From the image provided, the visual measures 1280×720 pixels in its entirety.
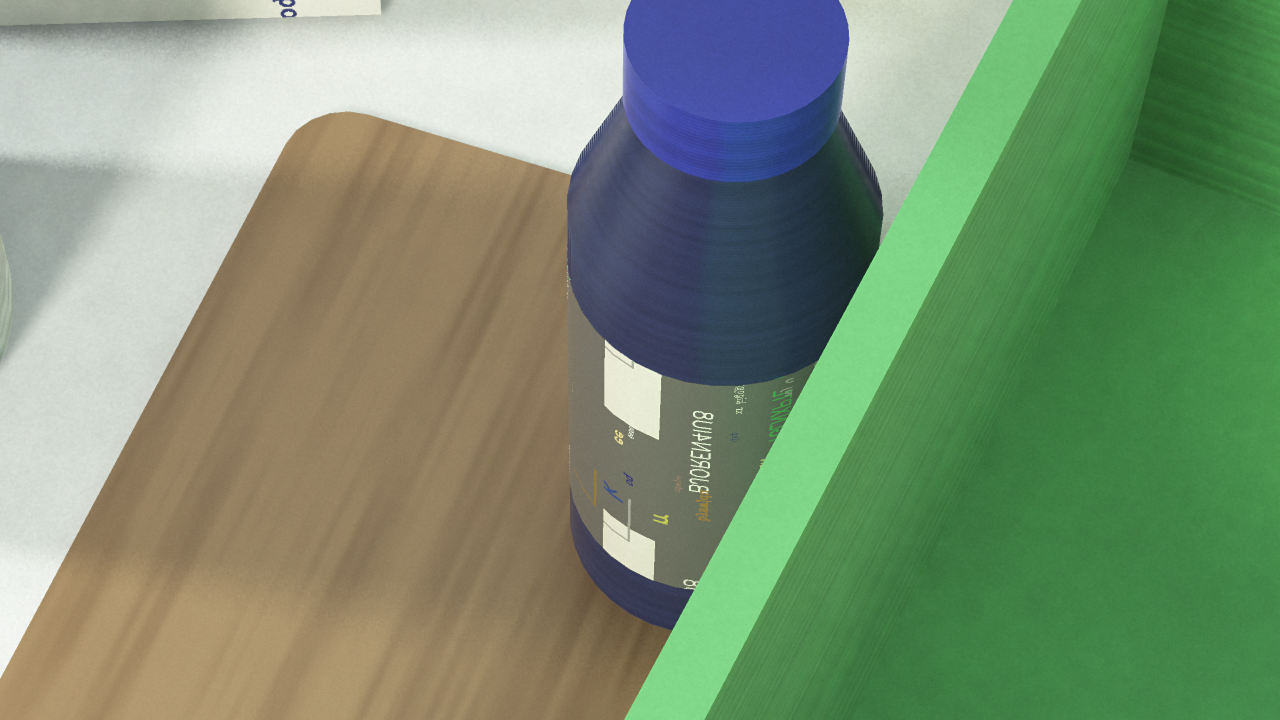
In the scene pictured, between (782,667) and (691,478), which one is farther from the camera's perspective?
(691,478)

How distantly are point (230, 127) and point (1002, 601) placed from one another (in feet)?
0.548

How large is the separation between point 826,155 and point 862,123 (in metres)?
0.144

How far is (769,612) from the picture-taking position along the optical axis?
1.192ft

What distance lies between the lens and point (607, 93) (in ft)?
1.815

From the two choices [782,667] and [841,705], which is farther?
[841,705]

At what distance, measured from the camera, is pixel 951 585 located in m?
0.493

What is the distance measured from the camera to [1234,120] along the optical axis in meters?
0.521

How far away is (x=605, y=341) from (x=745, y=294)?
0.028 m

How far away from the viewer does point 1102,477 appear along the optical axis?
1.656 ft

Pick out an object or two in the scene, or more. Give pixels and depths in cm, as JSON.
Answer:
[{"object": "bottle", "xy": [704, 277], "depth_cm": 41.2}]

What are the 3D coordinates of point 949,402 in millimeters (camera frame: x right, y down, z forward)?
(46, 6, 443)

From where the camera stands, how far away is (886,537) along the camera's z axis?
0.435 m

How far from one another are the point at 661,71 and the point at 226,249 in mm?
160

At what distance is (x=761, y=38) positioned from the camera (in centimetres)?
39.6

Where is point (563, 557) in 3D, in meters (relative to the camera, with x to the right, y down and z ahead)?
(-0.013, 0.033, 0.498)

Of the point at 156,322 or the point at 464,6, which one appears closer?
the point at 156,322

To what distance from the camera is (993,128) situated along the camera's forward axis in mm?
398
